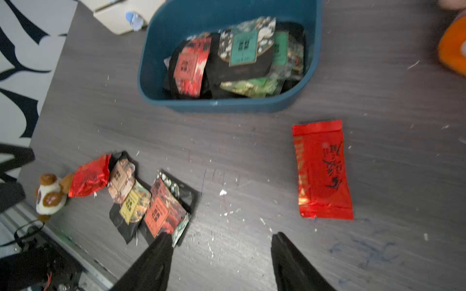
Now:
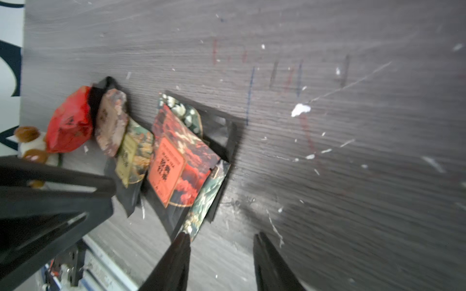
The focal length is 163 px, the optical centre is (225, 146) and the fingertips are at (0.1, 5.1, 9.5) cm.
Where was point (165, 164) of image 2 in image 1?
[157, 212]
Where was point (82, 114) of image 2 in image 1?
[103, 174]
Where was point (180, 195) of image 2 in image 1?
[164, 230]
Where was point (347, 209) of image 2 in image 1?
[237, 238]
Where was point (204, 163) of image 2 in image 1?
[179, 214]
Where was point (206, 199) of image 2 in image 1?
[177, 233]
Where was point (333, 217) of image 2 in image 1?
[232, 242]
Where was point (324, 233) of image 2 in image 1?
[229, 250]
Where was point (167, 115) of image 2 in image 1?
[161, 185]
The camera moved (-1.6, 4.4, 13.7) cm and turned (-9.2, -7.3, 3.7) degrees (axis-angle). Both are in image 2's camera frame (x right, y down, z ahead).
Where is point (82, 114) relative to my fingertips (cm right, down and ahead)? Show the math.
Same point in image 1: (103, 174)
Lens distortion: small
With the camera's turn undone = (103, 174) rotated by (9.2, 7.3, -3.7) degrees = (135, 153)
Disparity in x = 135 − 82 = 53 px
Pixels from centre = 135 − 225 = -90 px
Depth = (focal length × move right − pixels from centre × move ahead) / disparity = (163 × (-1.6) − (-90) × 13.7) / 53 = (-260.8 − (-1233)) / 53 = 972.2 / 53 = 18.3 cm
Right of the camera ≈ -16.0 cm
Down from the camera ≈ -3.4 cm
From the fingertips = (right, down, depth) − fingertips = (-16.0, -3.4, 18.3) − (0.1, 5.1, 9.5) = (-16.1, -8.5, 8.8) cm
Between the fingers? no
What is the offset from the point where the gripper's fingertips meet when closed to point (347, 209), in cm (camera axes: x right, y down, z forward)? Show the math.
Same point in image 1: (237, 238)
Lens distortion: small
With the camera's turn undone = (237, 238) rotated by (9.2, 7.3, -3.7) degrees = (261, 206)
Disparity in x = 261 − 347 = -86 px
Pixels from centre = 261 − 225 = 36 px
Depth = (focal length × move right − pixels from centre × move ahead) / disparity = (163 × (-1.6) − 36 × 13.7) / (-86) = (-260.8 − 493.2) / (-86) = -754 / (-86) = 8.8 cm
Right of the camera ≈ 6.6 cm
Down from the camera ≈ 3.2 cm
From the fingertips = (right, down, depth) − fingertips = (6.6, 3.2, 8.8) − (0.1, 5.1, 9.5) = (6.5, -1.9, -0.7) cm
Between the fingers? no
